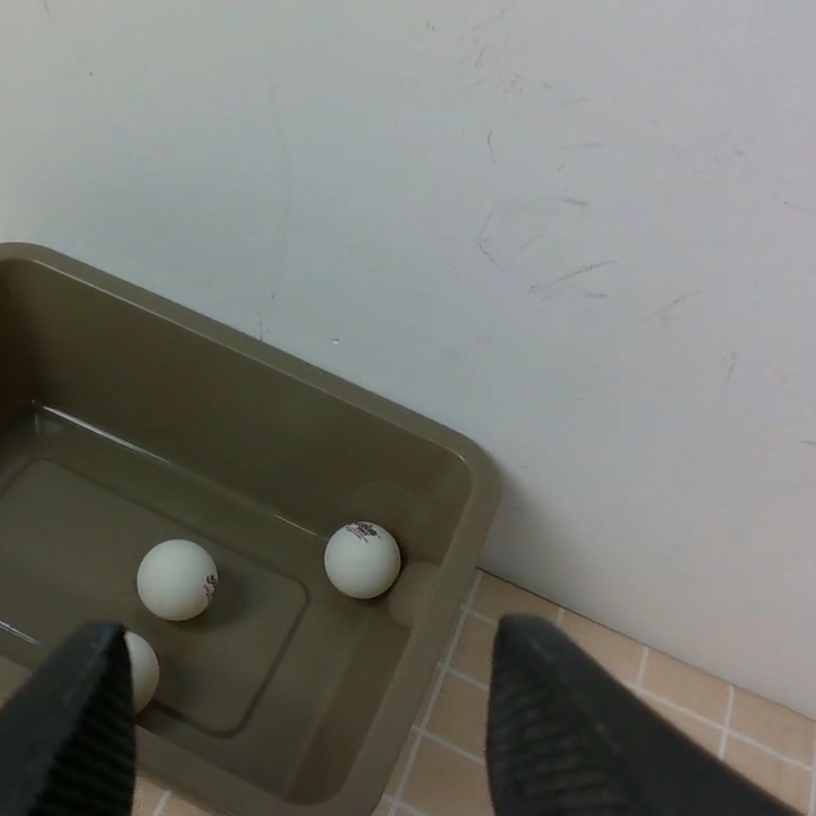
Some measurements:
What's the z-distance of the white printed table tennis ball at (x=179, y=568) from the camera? about 0.502 m
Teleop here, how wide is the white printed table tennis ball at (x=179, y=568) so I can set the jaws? about 0.038 m
